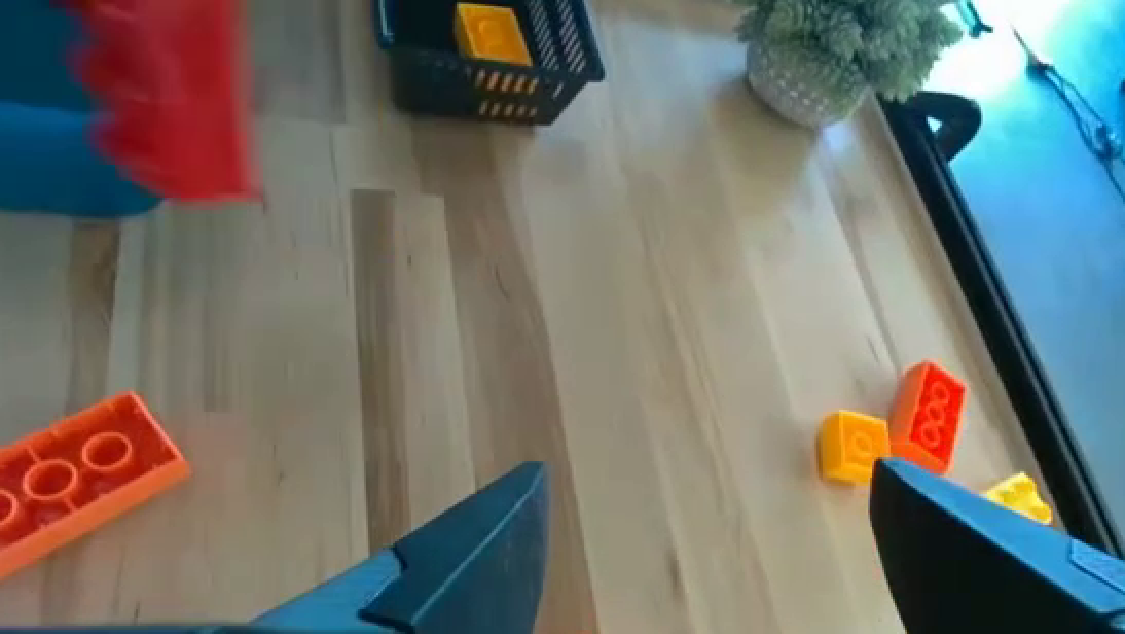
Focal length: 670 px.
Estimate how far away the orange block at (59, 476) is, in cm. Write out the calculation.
Real span ≈ 3.6 cm
Edges: (35, 433), (89, 531)
Span in pixels = √((89 - 35)² + (531 - 433)²) = 112 px
Depth = focal length · real span / span in pixels = 670 · 3.6 / 112 = 21.5 cm
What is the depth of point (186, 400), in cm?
25.6
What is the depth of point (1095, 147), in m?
2.685
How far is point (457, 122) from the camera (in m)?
0.368
